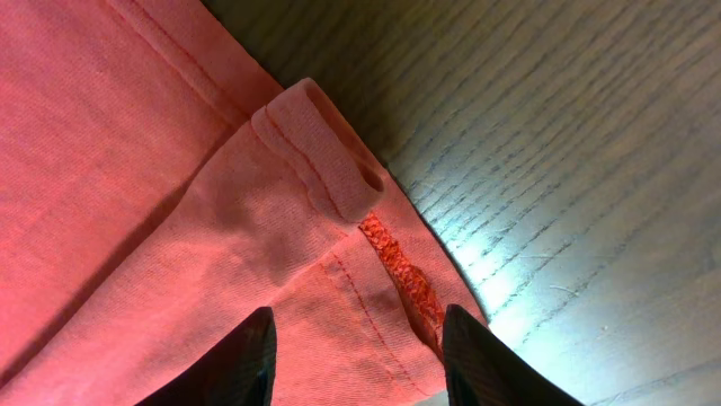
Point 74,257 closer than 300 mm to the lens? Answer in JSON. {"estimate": true}
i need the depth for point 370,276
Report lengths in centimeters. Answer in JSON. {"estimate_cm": 12.3}
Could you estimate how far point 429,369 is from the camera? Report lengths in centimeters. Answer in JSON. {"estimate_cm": 13.5}
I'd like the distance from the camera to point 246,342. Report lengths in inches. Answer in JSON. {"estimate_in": 2.9}
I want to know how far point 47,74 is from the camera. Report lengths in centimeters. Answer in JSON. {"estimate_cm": 10.1}
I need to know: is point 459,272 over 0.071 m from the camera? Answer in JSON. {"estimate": true}
